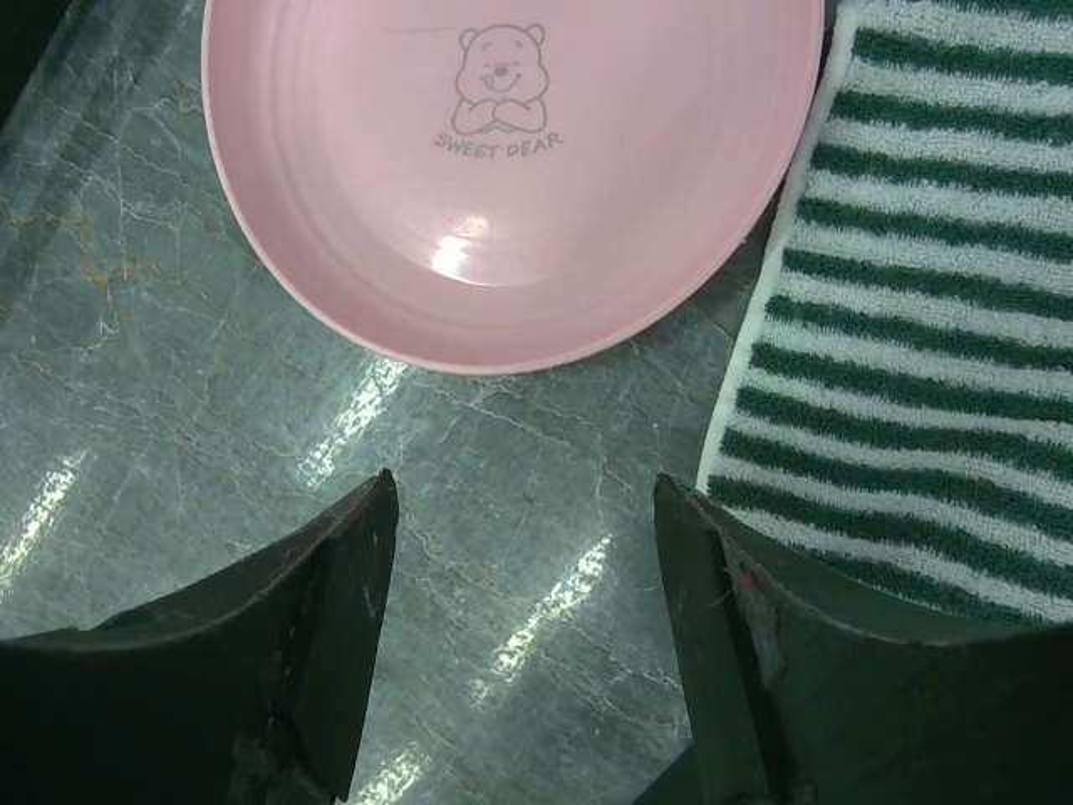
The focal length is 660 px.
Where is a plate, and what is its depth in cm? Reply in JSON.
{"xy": [505, 186], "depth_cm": 22.6}
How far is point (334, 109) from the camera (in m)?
0.23
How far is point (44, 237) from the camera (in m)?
0.28
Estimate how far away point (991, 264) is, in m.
0.19
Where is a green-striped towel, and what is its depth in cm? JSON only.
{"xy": [906, 336], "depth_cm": 19.8}
